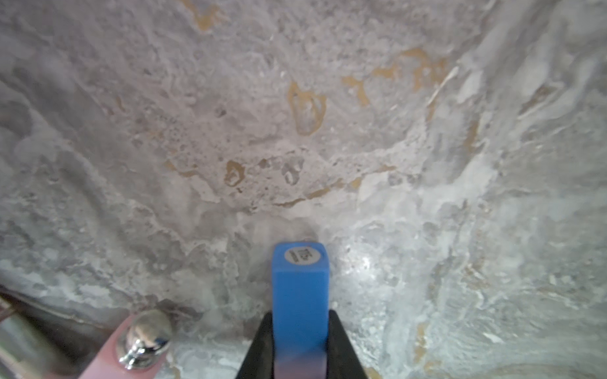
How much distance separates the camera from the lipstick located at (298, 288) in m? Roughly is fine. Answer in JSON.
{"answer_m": 0.07}
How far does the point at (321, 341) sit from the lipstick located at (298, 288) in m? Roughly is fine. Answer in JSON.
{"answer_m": 0.02}
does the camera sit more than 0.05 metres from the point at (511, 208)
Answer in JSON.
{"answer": true}
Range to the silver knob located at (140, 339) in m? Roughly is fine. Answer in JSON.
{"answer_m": 0.08}
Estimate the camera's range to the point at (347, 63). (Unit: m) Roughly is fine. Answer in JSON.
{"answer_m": 0.07}
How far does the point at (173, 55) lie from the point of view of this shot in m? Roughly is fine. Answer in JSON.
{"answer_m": 0.07}
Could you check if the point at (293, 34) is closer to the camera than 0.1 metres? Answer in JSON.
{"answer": true}
